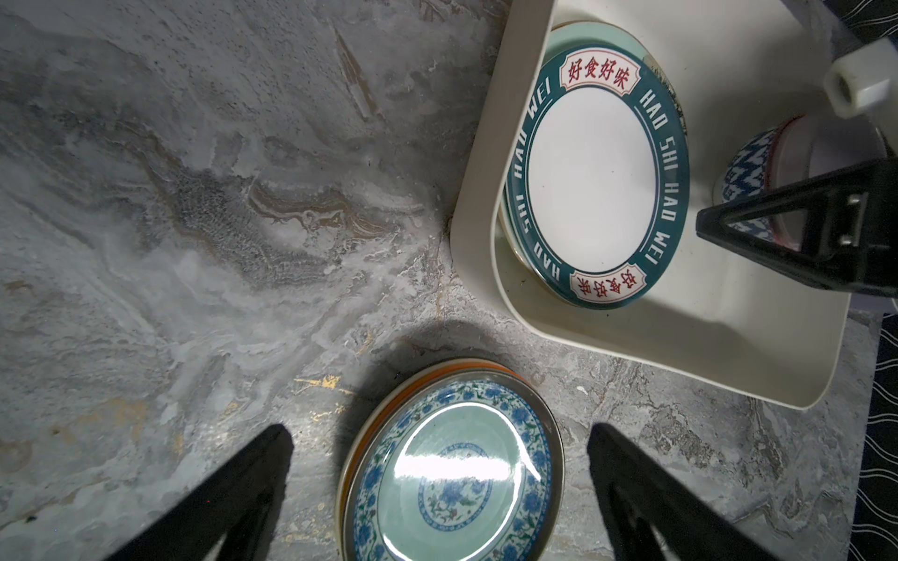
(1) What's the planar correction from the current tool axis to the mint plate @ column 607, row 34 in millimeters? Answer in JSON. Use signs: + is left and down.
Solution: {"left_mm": -127, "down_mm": -126}
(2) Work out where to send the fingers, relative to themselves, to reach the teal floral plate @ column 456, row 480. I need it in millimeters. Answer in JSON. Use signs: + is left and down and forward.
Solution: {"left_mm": -11, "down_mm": 118, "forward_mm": 60}
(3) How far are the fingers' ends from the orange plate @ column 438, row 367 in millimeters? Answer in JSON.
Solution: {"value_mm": 106}
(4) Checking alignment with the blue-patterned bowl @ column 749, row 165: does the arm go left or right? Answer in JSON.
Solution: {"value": "right"}
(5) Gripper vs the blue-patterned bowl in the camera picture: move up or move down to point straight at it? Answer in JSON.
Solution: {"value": "up"}
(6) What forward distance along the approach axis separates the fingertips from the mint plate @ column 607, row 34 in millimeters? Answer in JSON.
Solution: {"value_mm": 217}
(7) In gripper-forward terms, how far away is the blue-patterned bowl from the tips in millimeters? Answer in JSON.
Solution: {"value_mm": 216}
